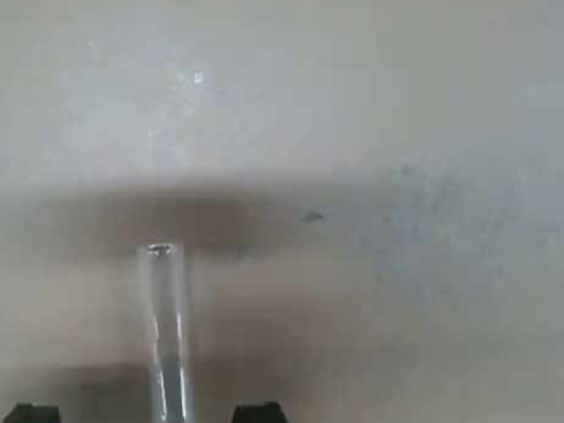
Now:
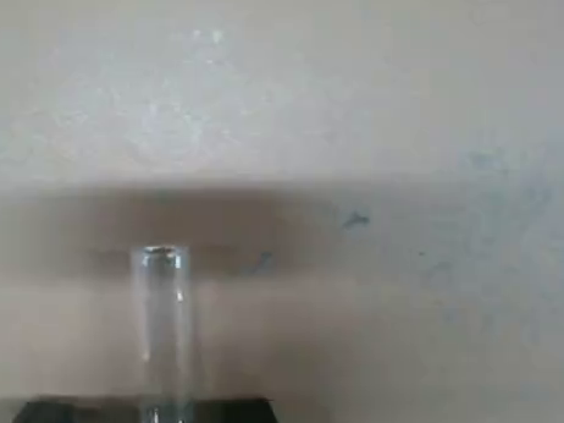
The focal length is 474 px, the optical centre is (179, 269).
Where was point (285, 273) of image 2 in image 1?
[260, 260]
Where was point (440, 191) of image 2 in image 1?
[380, 192]
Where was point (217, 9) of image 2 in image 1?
[200, 52]
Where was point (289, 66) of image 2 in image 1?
[259, 96]
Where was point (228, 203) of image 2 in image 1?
[213, 206]
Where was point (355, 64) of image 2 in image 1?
[311, 93]
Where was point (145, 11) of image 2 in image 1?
[143, 54]
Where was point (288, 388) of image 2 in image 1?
[266, 353]
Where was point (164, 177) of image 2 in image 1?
[161, 187]
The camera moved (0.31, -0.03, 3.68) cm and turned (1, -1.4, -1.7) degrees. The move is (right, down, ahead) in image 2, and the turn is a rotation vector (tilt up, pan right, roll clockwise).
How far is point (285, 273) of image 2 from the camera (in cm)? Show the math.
Match in image 1: (260, 260)
Lens distortion: small
Corrected for the turn = (260, 260) rotated by (-1, 1.4, 1.7) degrees = (272, 271)
Shift in x = 272 - 285 = -13 px
Pixels from centre = 272 - 179 = 93 px
Depth = (focal length · move right - pixels from centre · move ahead) / shift = (474 · 0.31 - 93 · 3.68) / (-13) = (146.94 - 342.24) / (-13) = -195.3 / (-13) = 15.0 cm
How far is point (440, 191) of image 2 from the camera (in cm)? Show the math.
Match in image 1: (380, 192)
Lens distortion: small
Corrected for the turn = (380, 192) rotated by (-1, 1.4, 1.7) degrees = (395, 206)
Shift in x = 395 - 440 = -45 px
Pixels from centre = 395 - 179 = 216 px
Depth = (focal length · move right - pixels from centre · move ahead) / shift = (474 · 0.31 - 216 · 3.68) / (-45) = (146.94 - 794.88) / (-45) = -647.94 / (-45) = 14.4 cm
